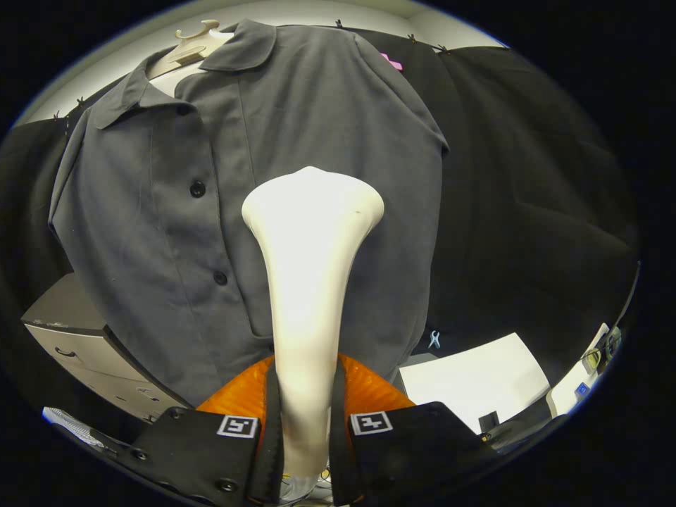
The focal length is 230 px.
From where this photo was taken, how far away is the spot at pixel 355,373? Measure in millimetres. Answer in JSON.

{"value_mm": 114}

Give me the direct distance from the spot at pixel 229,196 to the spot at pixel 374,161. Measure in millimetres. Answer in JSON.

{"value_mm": 138}

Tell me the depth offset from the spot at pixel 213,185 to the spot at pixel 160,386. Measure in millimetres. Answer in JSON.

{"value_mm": 79}

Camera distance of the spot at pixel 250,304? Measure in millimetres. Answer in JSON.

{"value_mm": 211}

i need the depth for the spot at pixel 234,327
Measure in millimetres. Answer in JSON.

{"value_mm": 214}

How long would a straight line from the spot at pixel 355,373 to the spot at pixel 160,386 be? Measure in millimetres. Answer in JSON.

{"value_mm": 421}

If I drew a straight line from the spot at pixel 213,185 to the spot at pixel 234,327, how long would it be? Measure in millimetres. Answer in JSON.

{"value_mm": 169}

